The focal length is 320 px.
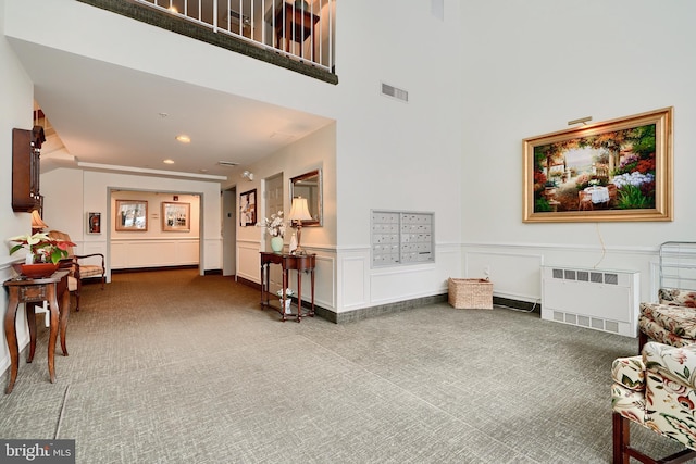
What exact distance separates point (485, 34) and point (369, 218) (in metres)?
3.63

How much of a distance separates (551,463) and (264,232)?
533cm

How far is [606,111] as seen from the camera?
3.88m

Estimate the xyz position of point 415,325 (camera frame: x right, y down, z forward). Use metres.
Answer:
(0.83, 1.14, 3.88)

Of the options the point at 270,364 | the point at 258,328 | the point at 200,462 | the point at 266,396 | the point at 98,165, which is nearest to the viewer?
the point at 200,462

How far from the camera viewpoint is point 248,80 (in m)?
3.33

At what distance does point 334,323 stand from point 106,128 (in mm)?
4039

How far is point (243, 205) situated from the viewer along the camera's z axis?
22.9ft

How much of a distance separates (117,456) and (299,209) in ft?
10.0

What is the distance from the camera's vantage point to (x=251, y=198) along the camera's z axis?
21.4 ft

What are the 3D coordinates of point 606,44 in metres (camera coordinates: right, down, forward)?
(3.14, -2.29, 3.87)

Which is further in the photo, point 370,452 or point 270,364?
point 270,364

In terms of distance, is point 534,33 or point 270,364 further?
point 534,33

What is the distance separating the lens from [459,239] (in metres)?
5.40

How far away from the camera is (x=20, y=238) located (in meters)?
2.47

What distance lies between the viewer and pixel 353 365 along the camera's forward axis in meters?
2.71

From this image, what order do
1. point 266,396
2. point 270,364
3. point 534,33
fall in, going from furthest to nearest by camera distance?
point 534,33 → point 270,364 → point 266,396

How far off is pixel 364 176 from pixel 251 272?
3634 millimetres

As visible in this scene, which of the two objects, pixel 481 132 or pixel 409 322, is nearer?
pixel 409 322

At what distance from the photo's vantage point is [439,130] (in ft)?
16.8

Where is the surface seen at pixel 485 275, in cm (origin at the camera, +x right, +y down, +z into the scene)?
(220, 70, 508)

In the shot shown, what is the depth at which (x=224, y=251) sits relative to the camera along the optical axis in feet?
27.2

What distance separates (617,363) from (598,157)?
3.40 m
